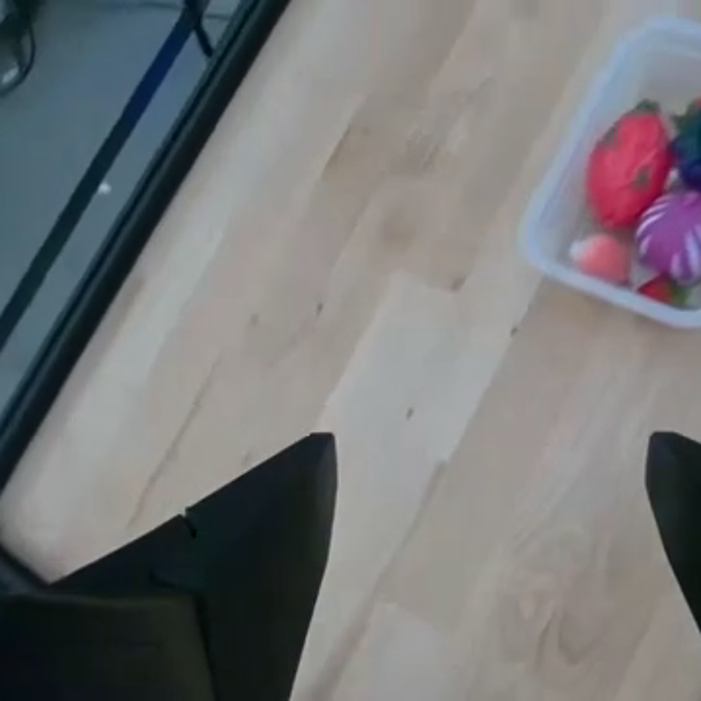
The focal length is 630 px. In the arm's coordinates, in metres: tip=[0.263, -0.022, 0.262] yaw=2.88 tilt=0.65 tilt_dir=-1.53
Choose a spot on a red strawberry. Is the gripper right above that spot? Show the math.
Red strawberry: pixel (657, 289)
Spot straight below the gripper: (564, 509)
Gap right in the picture ≈ 0.060 m
Gap up in the picture ≈ 0.122 m
Picture right, in the arm's axes = (cos(yaw), sin(yaw)) = (cos(2.88), sin(2.88)) = (-0.966, 0.259)
Picture up, in the arm's axes = (-sin(yaw), cos(yaw)) = (-0.259, -0.966)
Move = gap right × picture right + gap up × picture up = 0.060 × (-0.966, 0.259) + 0.122 × (-0.259, -0.966) = (-0.090, -0.102) m
New position = tip + move = (0.263, -0.022) + (-0.090, -0.102) = (0.173, -0.124) m
Length of the move = √((-0.090)² + (-0.102)²) = 0.136 m
Lined up (within 0.02 m)? 0.136 ≥ 0.02, so no
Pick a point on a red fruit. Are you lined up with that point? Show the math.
Red fruit: pixel (631, 158)
Spot straight below the gripper: (564, 509)
Gap right in the picture ≈ 0.050 m
Gap up in the picture ≈ 0.191 m
Picture right, in the arm's axes = (cos(yaw), sin(yaw)) = (cos(2.88), sin(2.88)) = (-0.966, 0.259)
Picture up, in the arm's axes = (-sin(yaw), cos(yaw)) = (-0.259, -0.966)
Move = gap right × picture right + gap up × picture up = 0.050 × (-0.966, 0.259) + 0.191 × (-0.259, -0.966) = (-0.098, -0.172) m
New position = tip + move = (0.263, -0.022) + (-0.098, -0.172) = (0.165, -0.194) m
Length of the move = √((-0.098)² + (-0.172)²) = 0.198 m
Lined up (within 0.02 m)? 0.198 ≥ 0.02, so no
